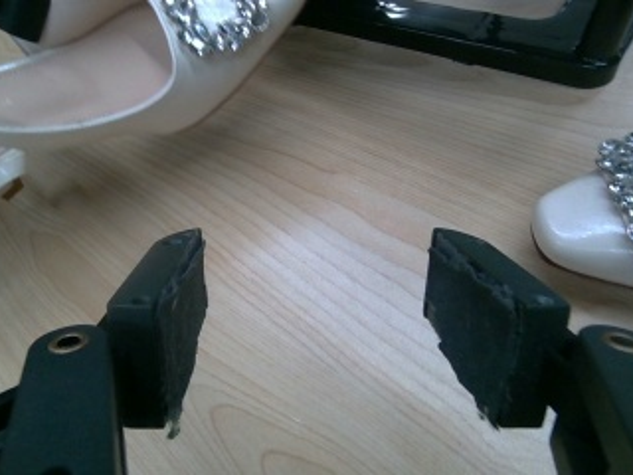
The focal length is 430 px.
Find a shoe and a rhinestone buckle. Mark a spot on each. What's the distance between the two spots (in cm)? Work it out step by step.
Shoe: pixel (139, 80), depth ≈ 20.4 cm
Rhinestone buckle: pixel (210, 36), depth ≈ 18.7 cm
Gap across the image ≈ 3.9 cm
Depth gap = 20.4 − 18.7 = 1.7 cm
Straight-line distance = √(gap across the image² + depth gap²) = √(3.9² + 1.7²) = 4.3 cm
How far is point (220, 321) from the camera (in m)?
0.206
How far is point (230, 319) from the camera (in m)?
0.205
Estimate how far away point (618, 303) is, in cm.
16.4
